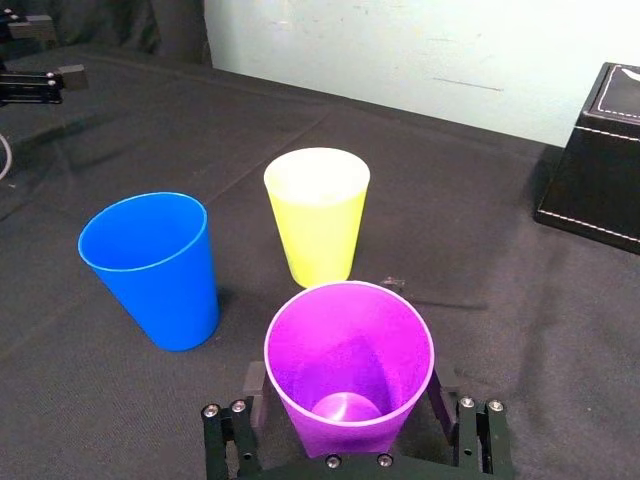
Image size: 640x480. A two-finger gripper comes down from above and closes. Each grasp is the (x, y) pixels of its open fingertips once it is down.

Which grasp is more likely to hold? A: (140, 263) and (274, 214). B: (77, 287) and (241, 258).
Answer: B

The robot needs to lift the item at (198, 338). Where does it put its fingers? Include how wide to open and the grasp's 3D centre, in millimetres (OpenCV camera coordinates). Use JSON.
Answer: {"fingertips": [[81, 299], [233, 241]], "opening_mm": 86, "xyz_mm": [-91, 12, 221]}

